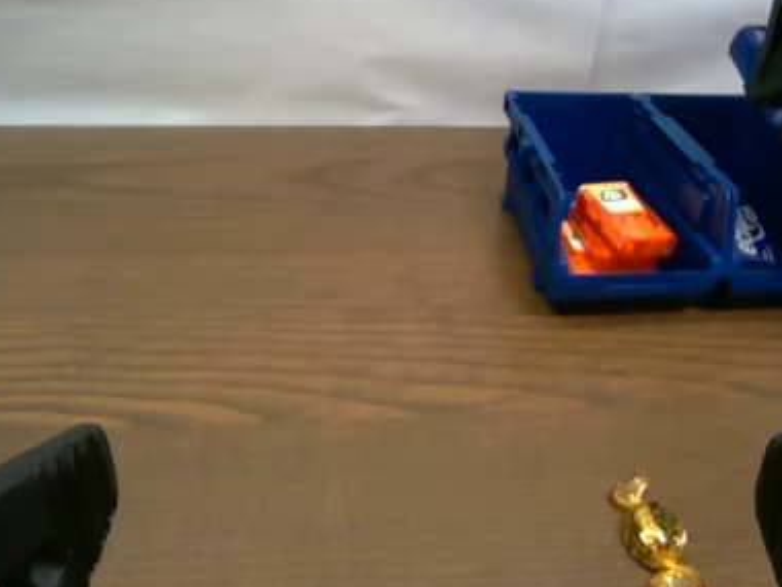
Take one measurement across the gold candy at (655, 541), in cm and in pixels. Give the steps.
Actual size ≈ 2.3 cm
Edges: (630, 554), (682, 528)
Size in pixels = √((682 - 630)² + (554 - 528)²) = 58 px
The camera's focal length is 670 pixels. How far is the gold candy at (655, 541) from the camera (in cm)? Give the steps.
Distance from the camera = focal length × actual size / size in pixels = 670 × 2.3 / 58 = 26.6 cm
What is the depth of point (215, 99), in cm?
58.3
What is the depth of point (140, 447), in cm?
29.9
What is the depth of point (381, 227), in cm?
46.7
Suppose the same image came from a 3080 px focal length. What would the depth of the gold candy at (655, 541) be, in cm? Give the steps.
Distance from the camera = focal length × actual size / size in pixels = 3080 × 2.3 / 58 = 122.1 cm
